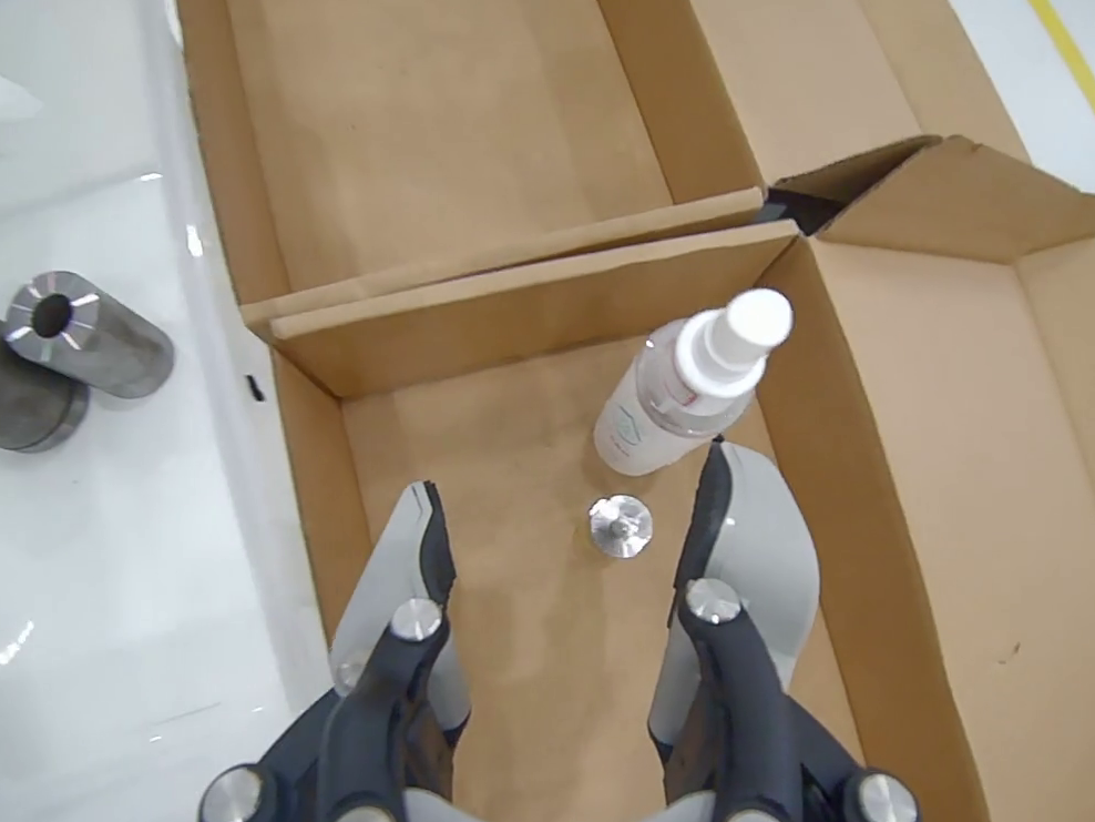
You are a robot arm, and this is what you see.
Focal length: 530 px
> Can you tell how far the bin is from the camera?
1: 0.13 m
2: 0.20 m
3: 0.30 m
2: 0.20 m
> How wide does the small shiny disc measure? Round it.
0.03 m
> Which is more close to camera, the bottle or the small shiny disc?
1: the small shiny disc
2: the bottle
2: the bottle
